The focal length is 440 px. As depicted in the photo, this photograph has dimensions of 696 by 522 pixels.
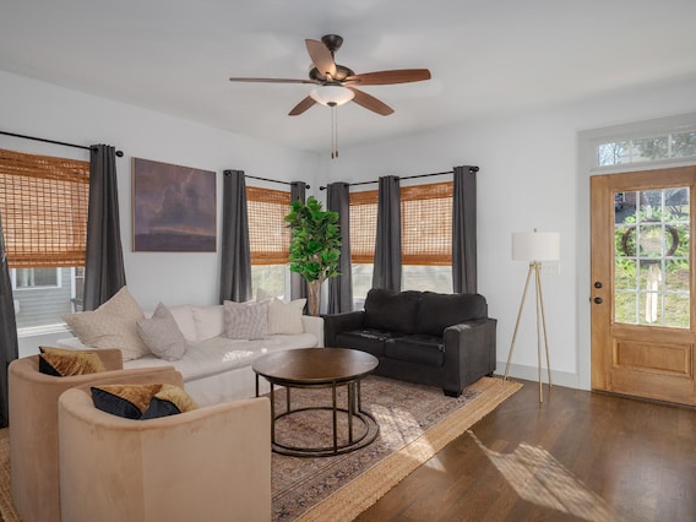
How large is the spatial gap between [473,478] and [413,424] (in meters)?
0.81

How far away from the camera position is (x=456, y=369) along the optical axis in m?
3.98

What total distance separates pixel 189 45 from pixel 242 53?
1.20ft

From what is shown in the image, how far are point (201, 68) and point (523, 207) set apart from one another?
3.46 meters

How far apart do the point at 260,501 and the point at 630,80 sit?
14.1 feet

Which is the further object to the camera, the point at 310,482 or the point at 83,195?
the point at 83,195

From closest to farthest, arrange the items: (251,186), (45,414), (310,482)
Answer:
1. (45,414)
2. (310,482)
3. (251,186)

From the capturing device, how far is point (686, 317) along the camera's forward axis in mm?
3865

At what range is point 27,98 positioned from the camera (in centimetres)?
368

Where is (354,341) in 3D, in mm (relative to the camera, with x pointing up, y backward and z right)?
(-874, -4746, 74)

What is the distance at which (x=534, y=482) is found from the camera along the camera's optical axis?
101 inches

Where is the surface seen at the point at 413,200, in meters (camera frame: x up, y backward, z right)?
(0.77, -5.55, 0.84)

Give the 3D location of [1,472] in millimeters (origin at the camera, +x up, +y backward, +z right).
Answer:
(-1306, -2698, -2140)

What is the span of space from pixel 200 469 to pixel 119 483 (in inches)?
10.1

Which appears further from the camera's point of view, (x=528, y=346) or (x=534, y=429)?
(x=528, y=346)

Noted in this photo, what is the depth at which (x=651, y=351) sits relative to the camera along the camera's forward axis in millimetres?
4016

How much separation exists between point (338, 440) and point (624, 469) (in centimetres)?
183

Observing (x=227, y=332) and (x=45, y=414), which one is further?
(x=227, y=332)

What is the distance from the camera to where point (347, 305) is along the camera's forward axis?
19.6 ft

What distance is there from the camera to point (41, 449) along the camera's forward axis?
203 centimetres

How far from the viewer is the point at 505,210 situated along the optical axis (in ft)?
16.0

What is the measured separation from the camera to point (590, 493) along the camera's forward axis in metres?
2.45

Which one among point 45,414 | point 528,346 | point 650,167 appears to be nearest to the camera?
point 45,414
